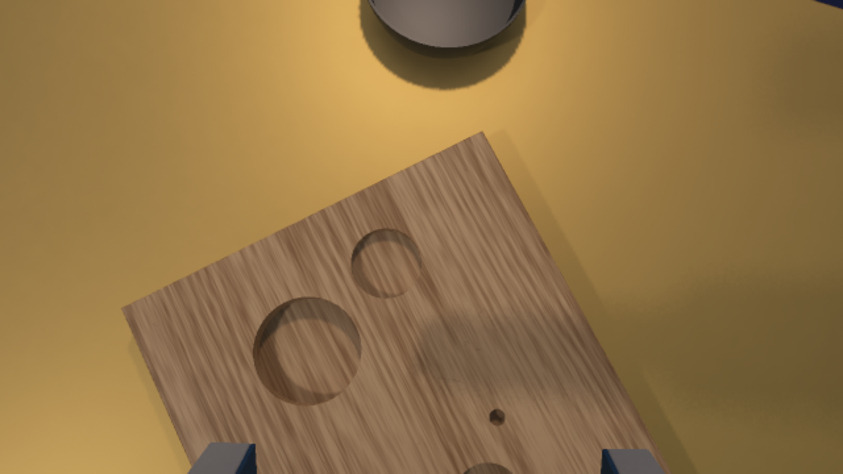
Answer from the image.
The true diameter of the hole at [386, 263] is 2.5 centimeters.
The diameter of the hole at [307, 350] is 3.7 centimeters.
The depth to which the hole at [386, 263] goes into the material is 0.6 centimeters.
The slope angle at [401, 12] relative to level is 0 deg.
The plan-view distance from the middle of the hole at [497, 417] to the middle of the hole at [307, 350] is 6.9 centimeters.
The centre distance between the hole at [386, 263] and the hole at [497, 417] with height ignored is 6.6 centimeters.
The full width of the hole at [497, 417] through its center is 0.6 centimeters.
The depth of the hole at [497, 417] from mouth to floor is 0.6 centimeters.
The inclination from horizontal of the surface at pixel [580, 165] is 0 deg.
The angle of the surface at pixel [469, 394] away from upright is 90 deg.
